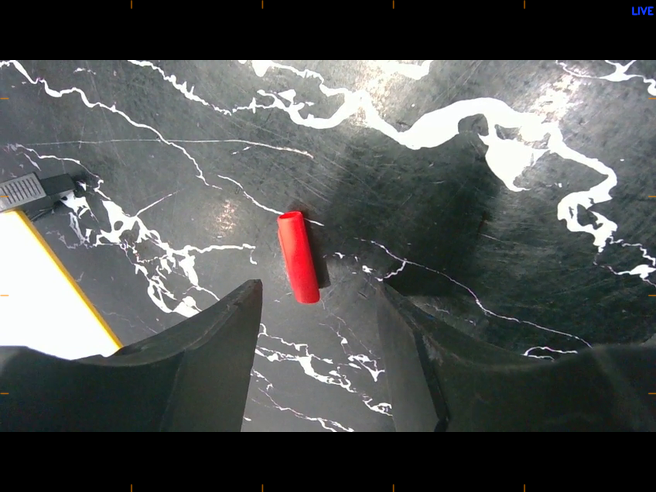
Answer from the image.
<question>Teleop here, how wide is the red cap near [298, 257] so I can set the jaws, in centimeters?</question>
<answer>Around 1.3 centimetres.</answer>
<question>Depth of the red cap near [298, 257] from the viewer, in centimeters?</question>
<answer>Around 14.9 centimetres.</answer>
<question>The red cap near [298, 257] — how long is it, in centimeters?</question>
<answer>Around 4.3 centimetres.</answer>
